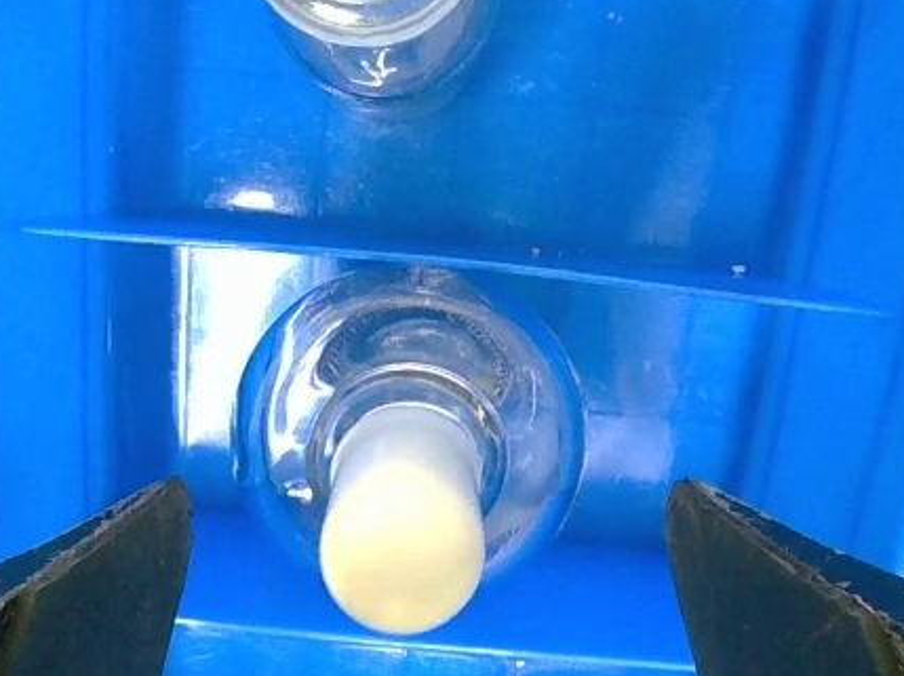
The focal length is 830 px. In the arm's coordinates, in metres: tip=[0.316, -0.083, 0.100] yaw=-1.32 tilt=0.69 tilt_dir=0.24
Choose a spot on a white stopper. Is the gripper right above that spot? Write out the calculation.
White stopper: pixel (403, 538)
Spot straight below the gripper: (426, 494)
Gap right in the picture ≈ -0.003 m
Gap up in the picture ≈ 0.000 m
Picture right, in the arm's axes = (cos(yaw), sin(yaw)) = (cos(-1.32), sin(-1.32)) = (0.248, -0.969)
Picture up, in the arm's axes = (-sin(yaw), cos(yaw)) = (0.969, 0.248)
Move = gap right × picture right + gap up × picture up = -0.003 × (0.248, -0.969) + 0.000 × (0.969, 0.248) = (-0.001, 0.003) m
New position = tip + move = (0.316, -0.083) + (-0.001, 0.003) = (0.315, -0.080) m
Distance to move = √((-0.001)² + 0.003²) = 0.003 m
Lined up (within 0.02 m)? 0.003 < 0.02, so yes
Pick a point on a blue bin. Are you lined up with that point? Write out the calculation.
Blue bin: pixel (749, 142)
Spot straight below the gripper: (426, 494)
Gap right in the picture ≈ 0.083 m
Gap up in the picture ≈ 0.069 m
Picture right, in the arm's axes = (cos(yaw), sin(yaw)) = (cos(-1.32), sin(-1.32)) = (0.248, -0.969)
Picture up, in the arm's axes = (-sin(yaw), cos(yaw)) = (0.969, 0.248)
Move = gap right × picture right + gap up × picture up = 0.083 × (0.248, -0.969) + 0.069 × (0.969, 0.248) = (0.087, -0.063) m
New position = tip + move = (0.316, -0.083) + (0.087, -0.063) = (0.403, -0.146) m
Distance to move = √(0.087² + (-0.063)²) = 0.107 m
Lined up (within 0.02 m)? 0.107 ≥ 0.02, so no
